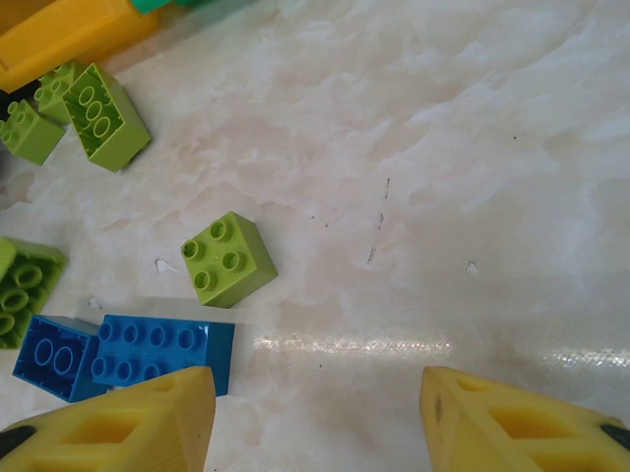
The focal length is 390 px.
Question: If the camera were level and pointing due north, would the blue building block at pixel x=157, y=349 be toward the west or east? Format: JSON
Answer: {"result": "west"}

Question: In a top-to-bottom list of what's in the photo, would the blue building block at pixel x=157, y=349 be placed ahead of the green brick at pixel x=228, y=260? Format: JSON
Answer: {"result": "no"}

